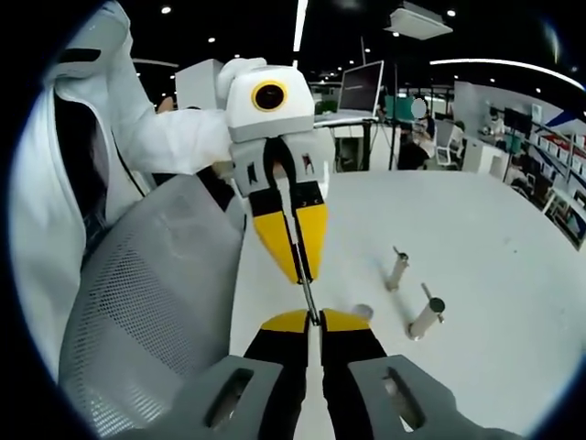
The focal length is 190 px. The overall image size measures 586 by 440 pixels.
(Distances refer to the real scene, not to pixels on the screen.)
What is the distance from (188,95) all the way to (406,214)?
4.577 meters

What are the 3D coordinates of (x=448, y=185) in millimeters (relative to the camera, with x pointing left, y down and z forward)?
(-492, -136, 529)

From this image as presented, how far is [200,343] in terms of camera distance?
191 millimetres

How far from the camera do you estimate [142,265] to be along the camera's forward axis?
0.174 m

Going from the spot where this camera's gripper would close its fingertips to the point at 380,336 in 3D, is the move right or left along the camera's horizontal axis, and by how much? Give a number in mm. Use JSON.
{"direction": "right", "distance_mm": 85}

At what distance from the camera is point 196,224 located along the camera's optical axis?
0.283m

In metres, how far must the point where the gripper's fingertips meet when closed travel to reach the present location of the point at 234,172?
0.121

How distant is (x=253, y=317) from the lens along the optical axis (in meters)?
0.225

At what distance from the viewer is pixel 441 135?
6.089ft

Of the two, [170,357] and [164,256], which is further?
[164,256]

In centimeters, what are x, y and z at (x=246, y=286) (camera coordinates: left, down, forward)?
(8.4, 9.0, 26.9)

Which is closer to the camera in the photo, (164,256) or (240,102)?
(240,102)

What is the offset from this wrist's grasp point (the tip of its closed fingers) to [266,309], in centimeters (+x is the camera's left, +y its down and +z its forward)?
(5.3, 4.8, 11.1)

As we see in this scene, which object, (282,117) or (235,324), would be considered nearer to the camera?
(282,117)

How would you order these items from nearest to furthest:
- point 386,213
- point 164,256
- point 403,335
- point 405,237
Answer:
point 403,335 < point 164,256 < point 405,237 < point 386,213

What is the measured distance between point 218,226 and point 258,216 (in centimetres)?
23.4

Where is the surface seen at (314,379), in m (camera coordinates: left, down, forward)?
(-0.011, 0.160, 0.156)

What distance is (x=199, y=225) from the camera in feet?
0.943

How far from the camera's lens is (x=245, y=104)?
5.00 inches

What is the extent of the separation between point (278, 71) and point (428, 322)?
263 mm

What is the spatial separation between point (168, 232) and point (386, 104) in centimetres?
209.7

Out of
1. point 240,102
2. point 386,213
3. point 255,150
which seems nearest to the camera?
point 240,102

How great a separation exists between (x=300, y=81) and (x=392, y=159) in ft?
6.612

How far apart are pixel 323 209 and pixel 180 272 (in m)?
0.220

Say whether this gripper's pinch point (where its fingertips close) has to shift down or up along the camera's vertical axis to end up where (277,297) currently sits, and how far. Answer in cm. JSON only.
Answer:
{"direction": "down", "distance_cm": 3.6}

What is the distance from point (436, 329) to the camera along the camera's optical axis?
0.589 feet

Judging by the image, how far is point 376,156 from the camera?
205.8cm
